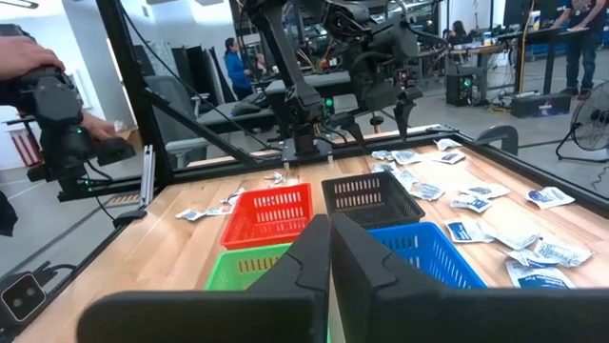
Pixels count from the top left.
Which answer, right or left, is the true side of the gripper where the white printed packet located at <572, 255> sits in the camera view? right
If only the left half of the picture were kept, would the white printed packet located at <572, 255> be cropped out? yes
